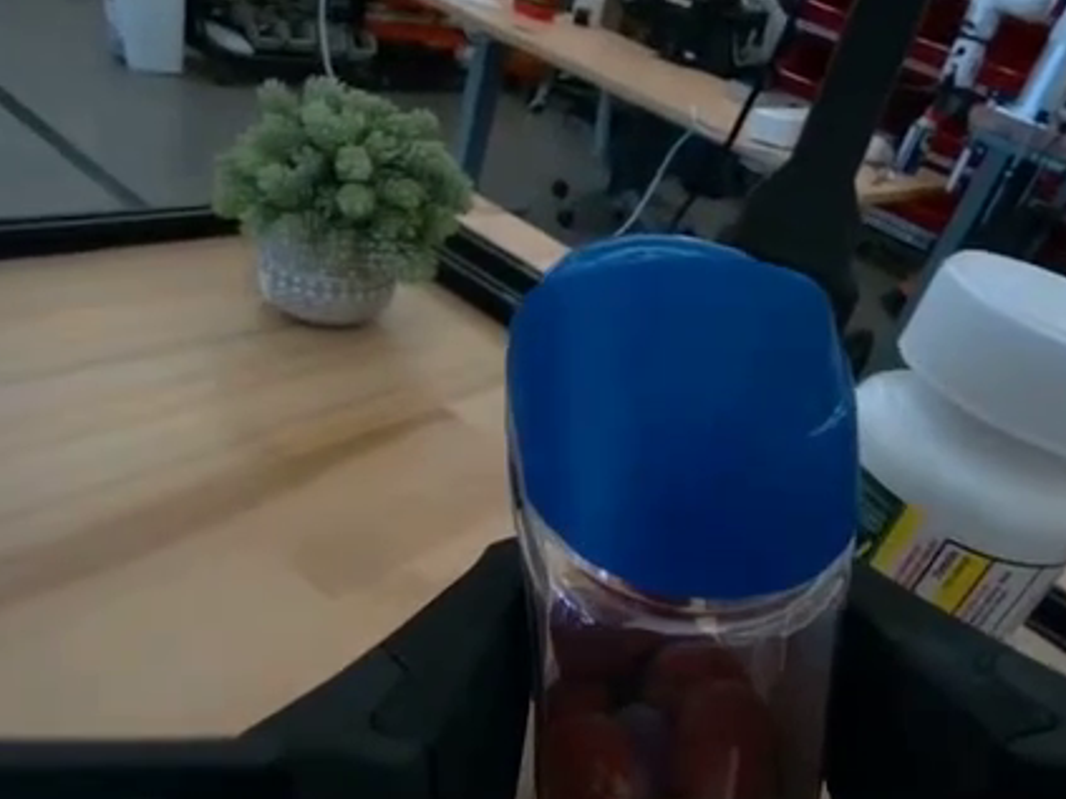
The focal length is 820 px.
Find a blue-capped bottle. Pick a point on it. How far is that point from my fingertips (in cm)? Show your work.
Where the fingertips would meet: at (666, 589), depth ≈ 11.0 cm
Blue-capped bottle: at (684, 465), depth ≈ 7.9 cm
Forward = object depth - fingertip depth = 7.9 - 11.0 = -3.1 cm
Right of the fingertips ≈ -0.1 cm
Down from the fingertips ≈ -1.7 cm
Distance = √(forward² + right² + down²) = √((-3.1)² + (-0.1)² + (-1.7)²) = 3.5 cm
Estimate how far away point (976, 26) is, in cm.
247.3
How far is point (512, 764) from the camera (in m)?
0.088
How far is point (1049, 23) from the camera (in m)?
2.433
